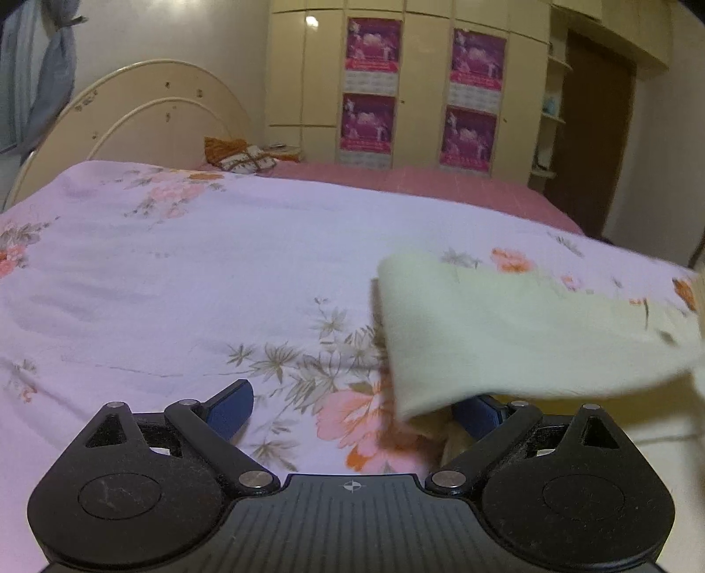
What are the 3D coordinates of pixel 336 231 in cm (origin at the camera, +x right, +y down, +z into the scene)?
(-2.0, -7.7, 31.6)

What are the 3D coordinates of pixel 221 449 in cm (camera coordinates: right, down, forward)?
(-3.4, 3.5, 7.3)

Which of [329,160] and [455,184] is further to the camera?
[329,160]

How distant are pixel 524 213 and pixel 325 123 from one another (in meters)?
1.57

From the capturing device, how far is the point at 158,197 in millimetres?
344

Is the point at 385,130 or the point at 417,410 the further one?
the point at 385,130

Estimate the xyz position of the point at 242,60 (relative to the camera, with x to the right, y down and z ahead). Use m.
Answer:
(-0.734, -1.584, 1.553)

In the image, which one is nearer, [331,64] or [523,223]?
[523,223]

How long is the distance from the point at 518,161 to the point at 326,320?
2.51 m

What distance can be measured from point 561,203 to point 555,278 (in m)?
3.02

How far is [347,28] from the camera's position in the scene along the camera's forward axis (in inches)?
66.06

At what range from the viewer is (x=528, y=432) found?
8.0cm

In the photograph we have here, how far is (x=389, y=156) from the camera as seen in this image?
7.243 feet

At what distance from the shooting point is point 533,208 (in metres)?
1.40

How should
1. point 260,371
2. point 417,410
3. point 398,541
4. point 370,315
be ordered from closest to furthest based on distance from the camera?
point 398,541
point 417,410
point 260,371
point 370,315

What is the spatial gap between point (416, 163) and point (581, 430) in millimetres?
2443

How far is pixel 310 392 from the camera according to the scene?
6.52 inches

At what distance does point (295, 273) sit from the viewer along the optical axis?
0.25 m

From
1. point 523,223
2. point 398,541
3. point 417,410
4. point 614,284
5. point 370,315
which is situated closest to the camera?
point 398,541

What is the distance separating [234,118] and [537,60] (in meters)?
2.15

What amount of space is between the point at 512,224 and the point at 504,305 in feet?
0.72

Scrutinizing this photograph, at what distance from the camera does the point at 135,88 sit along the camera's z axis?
845 millimetres

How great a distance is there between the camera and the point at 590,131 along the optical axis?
2.12m
